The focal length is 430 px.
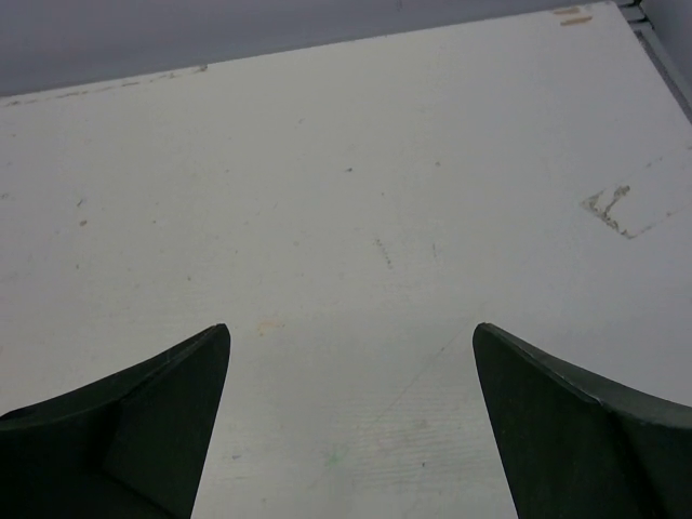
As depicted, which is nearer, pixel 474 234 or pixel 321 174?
pixel 474 234

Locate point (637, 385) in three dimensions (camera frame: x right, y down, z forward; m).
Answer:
(0.172, 0.073, 0.256)

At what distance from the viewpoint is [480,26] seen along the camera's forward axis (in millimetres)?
440

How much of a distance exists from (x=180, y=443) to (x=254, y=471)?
174mm

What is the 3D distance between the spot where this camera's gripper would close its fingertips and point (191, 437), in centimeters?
6.2

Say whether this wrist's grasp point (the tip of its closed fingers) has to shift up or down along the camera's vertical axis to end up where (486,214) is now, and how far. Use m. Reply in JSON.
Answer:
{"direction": "up", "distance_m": 0.058}

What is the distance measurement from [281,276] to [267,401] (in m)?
0.09

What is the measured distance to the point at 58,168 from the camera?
424mm

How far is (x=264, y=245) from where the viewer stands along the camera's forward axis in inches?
13.49

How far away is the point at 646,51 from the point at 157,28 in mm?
501

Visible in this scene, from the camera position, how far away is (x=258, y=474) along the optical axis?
0.26m

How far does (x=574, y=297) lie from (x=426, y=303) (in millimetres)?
100

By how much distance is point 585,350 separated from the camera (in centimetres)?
27.0

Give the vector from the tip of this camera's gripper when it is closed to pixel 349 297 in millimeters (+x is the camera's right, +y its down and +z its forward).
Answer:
(-2, 5, 161)

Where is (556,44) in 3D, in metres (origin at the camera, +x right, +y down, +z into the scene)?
(0.197, -0.216, 0.410)

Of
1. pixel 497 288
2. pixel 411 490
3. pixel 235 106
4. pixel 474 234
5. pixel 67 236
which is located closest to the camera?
pixel 411 490

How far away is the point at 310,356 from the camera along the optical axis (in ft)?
0.96

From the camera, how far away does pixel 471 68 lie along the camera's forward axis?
1.347 ft

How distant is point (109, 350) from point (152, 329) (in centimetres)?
3.5

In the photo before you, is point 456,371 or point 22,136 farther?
point 22,136

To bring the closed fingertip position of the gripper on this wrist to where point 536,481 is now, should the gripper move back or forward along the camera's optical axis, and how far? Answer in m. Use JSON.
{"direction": "back", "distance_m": 0.048}

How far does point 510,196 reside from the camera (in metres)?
0.33

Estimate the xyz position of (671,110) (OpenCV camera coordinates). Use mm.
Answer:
(267, -131, 354)

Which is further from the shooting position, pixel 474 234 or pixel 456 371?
pixel 474 234

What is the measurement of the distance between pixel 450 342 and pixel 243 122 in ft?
0.96

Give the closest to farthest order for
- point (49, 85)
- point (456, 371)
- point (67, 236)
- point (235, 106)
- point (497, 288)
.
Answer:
point (456, 371) < point (497, 288) < point (67, 236) < point (235, 106) < point (49, 85)

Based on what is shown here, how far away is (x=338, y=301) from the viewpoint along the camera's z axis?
0.31 metres
